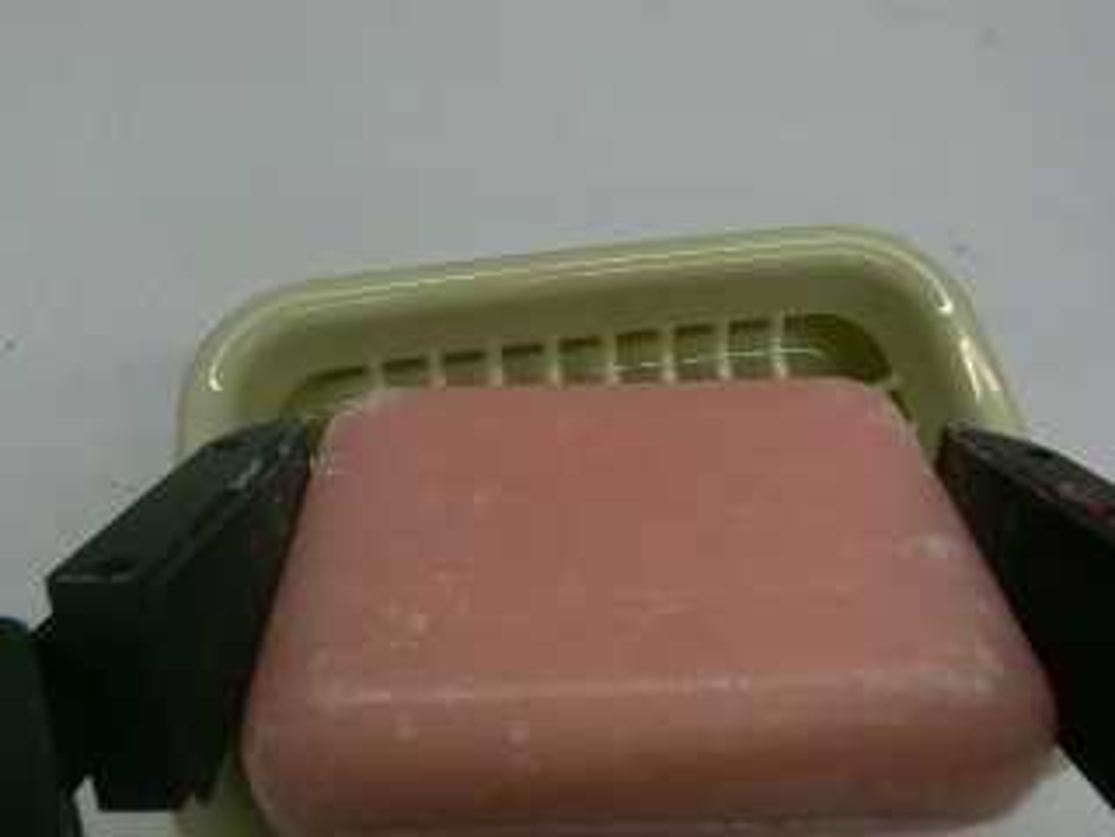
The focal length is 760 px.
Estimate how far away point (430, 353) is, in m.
0.124
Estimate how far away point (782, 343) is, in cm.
13.1
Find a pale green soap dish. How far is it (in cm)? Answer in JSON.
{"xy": [792, 305], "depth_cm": 12.7}
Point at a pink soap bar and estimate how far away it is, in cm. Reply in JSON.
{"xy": [632, 671], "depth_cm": 6.2}
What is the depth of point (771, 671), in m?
0.062
